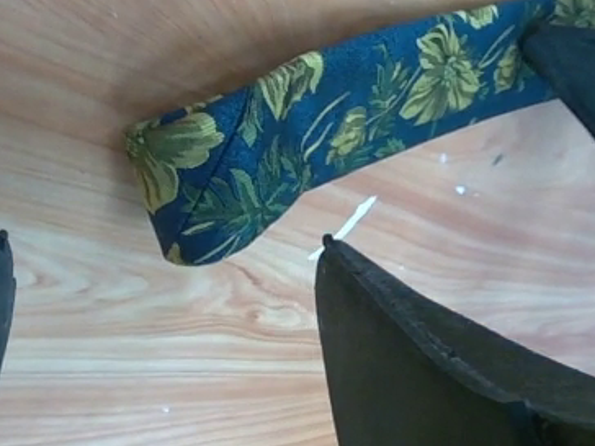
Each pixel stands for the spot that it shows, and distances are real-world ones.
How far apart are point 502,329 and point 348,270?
30.7cm

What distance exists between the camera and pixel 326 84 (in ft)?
0.640

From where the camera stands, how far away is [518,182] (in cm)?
34.2

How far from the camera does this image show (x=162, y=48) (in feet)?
0.537

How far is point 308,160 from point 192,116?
49 mm

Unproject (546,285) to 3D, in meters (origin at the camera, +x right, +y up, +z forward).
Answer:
(0.136, -0.034, 0.429)

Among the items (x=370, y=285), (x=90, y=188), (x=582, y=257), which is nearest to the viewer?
(x=370, y=285)

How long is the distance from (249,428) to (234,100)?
0.482ft

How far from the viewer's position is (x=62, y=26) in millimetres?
142

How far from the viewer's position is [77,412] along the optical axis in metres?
0.199

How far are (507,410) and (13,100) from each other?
0.113 metres

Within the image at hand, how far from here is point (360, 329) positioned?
0.119m

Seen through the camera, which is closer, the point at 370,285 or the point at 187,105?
the point at 370,285

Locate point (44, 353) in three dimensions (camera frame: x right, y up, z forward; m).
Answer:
(-0.066, -0.035, 0.180)

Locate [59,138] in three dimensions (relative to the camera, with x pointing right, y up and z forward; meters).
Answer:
(-0.054, 0.019, 0.154)

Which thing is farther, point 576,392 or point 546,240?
point 546,240

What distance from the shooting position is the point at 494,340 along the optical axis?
102mm

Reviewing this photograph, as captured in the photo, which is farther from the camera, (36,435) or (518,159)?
(518,159)

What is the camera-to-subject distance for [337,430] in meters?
0.133

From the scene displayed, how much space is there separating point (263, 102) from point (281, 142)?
1.4cm

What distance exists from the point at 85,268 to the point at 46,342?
22 millimetres

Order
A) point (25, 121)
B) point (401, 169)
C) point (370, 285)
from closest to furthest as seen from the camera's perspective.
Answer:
point (370, 285), point (25, 121), point (401, 169)

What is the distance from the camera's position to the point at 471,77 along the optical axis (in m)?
0.253
